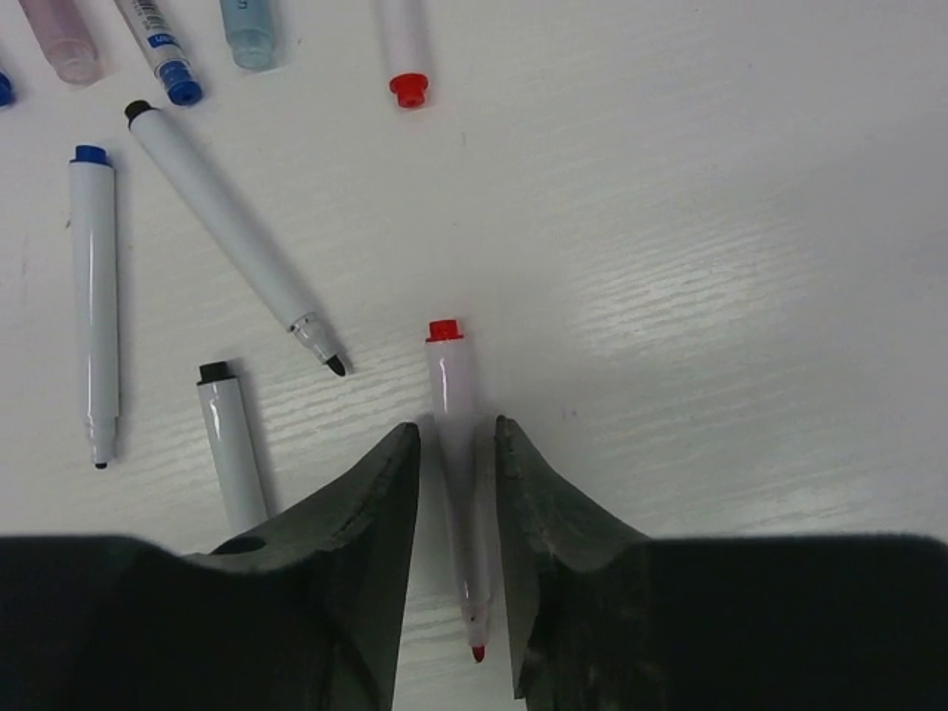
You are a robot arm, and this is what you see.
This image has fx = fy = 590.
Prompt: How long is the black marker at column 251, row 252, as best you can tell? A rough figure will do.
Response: Judging from the image, the black marker at column 251, row 252 is about 89 mm long.

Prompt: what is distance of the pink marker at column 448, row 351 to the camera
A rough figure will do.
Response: The distance from the camera to the pink marker at column 448, row 351 is 150 mm.

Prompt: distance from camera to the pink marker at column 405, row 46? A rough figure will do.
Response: Along the camera's viewing axis, the pink marker at column 405, row 46 is 148 mm out.

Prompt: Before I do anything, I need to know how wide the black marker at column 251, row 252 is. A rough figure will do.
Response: The real-world width of the black marker at column 251, row 252 is close to 10 mm.

